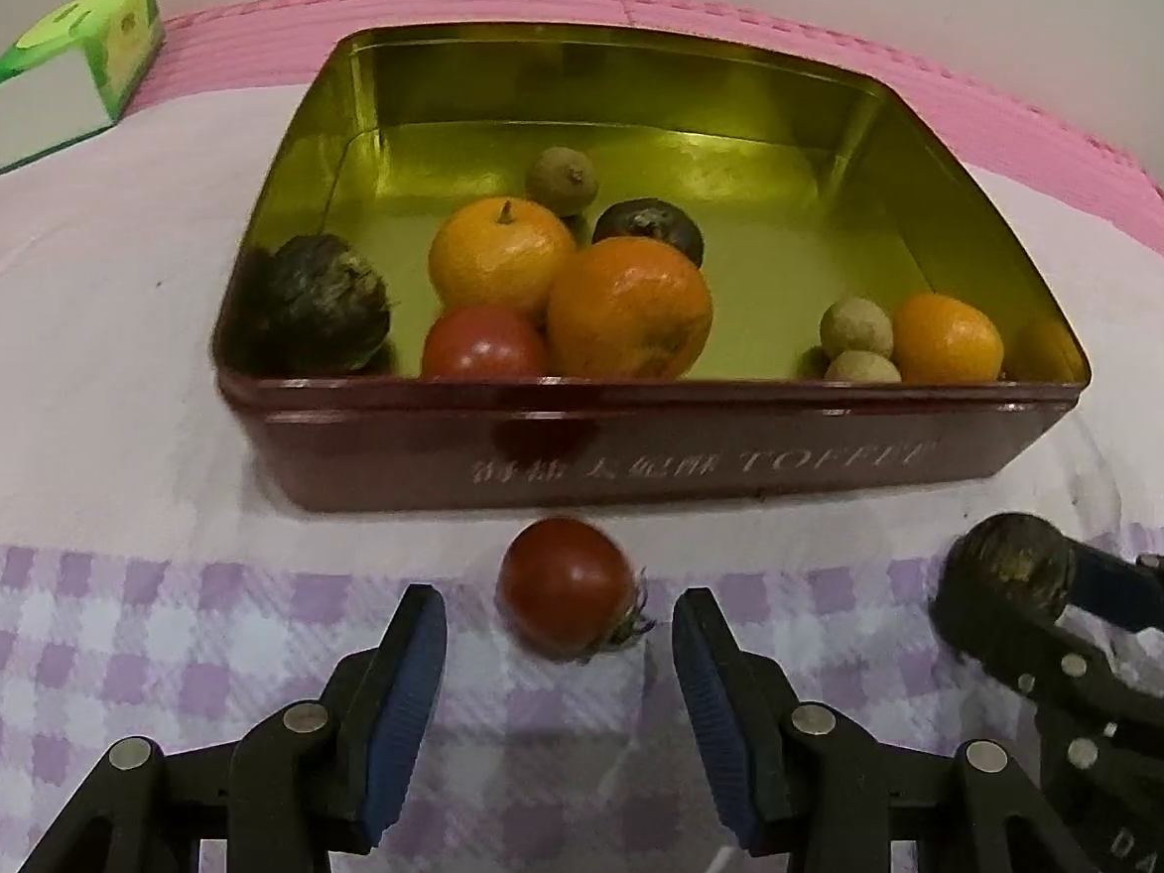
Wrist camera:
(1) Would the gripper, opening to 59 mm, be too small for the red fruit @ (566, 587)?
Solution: no
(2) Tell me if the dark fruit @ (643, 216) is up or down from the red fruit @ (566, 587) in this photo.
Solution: up
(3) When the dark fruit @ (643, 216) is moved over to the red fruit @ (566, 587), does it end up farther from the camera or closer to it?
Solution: closer
